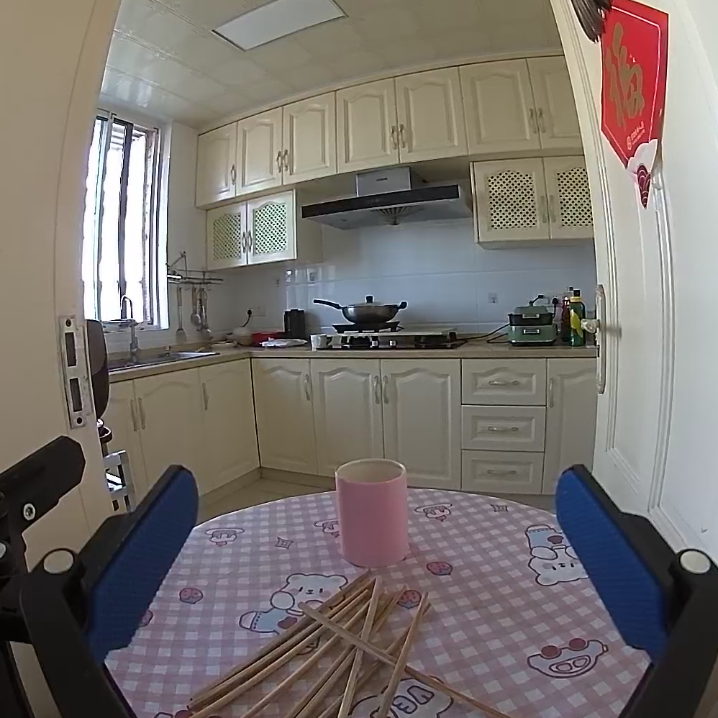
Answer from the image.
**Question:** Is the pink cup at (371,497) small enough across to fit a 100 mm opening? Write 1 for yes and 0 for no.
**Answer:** 1

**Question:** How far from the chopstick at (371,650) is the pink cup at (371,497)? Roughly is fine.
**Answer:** 176 mm.

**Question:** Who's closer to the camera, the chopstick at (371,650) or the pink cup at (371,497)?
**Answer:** The chopstick.

